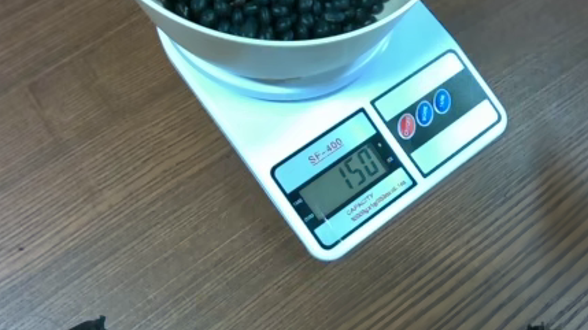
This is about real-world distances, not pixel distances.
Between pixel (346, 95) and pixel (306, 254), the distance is 3.7 in.
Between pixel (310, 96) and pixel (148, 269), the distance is 5.2 in.
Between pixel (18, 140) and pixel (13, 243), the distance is 2.3 in.
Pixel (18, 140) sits 10.6 in from the camera.
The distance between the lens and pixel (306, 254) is 10.1 in.
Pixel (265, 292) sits 9.8 in from the camera.
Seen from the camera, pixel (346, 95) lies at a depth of 10.2 in.
